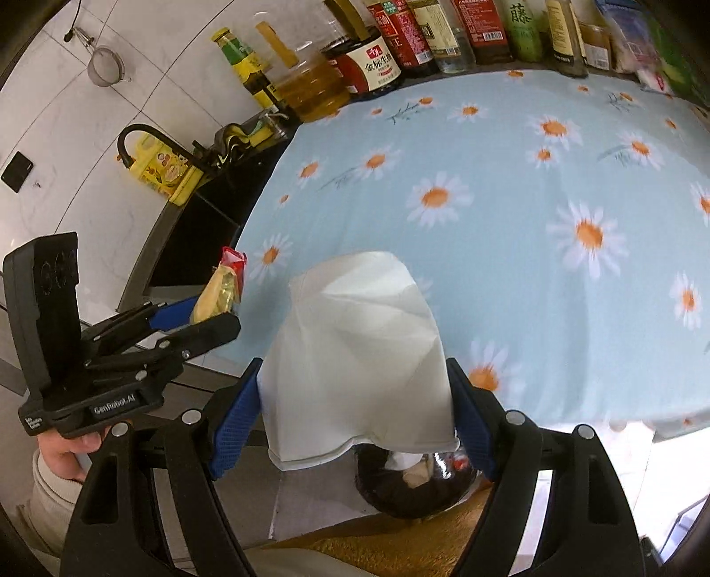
<question>Where along the depth axis is pixel (360, 193), counting from the camera? In centimetres, please. Just the number.</question>
<answer>26.6</answer>
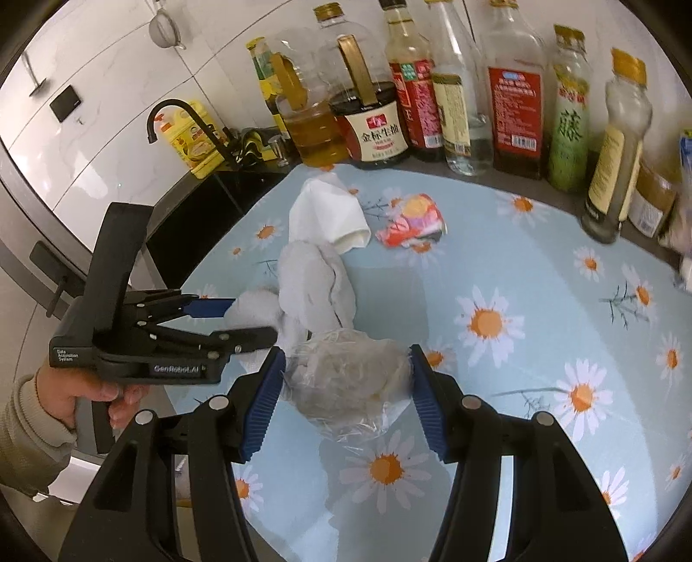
<question>Where along the depth axis is pixel (499, 142), counting from the camera? In centimetres, please. Just the number.</question>
<answer>24.4</answer>
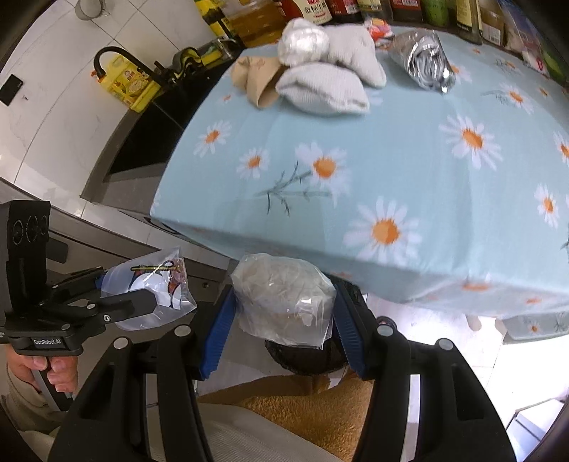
<question>Where along the depth axis is pixel (381, 181), counting from the camera? In centimetres, please. Just the number.</question>
<answer>15.5</answer>
